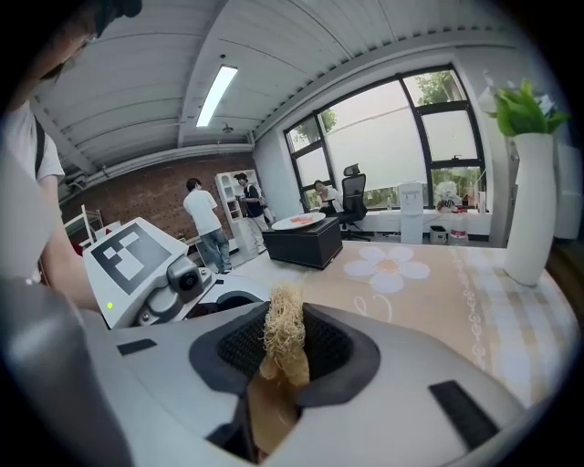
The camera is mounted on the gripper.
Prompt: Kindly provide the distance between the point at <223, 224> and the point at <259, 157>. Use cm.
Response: About 200.1 centimeters apart.

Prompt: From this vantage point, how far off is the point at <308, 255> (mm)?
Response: The depth is 320 millimeters.

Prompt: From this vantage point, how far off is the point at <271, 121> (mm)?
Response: Around 2486 millimeters.

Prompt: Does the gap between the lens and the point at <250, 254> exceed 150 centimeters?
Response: Yes

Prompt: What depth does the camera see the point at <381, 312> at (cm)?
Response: Somewhere near 16.0 centimeters.

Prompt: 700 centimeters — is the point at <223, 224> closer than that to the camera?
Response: Yes

